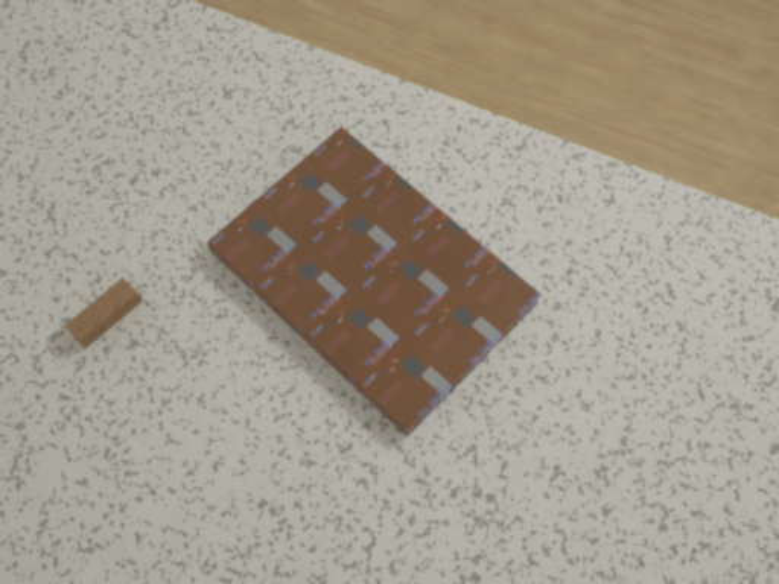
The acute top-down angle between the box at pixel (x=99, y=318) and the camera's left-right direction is 45°.
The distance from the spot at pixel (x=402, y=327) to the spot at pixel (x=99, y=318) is 0.232 meters.
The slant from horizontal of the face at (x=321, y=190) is 0°.
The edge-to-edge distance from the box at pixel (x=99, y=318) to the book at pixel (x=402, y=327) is 0.066 meters.
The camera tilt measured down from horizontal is 67°.
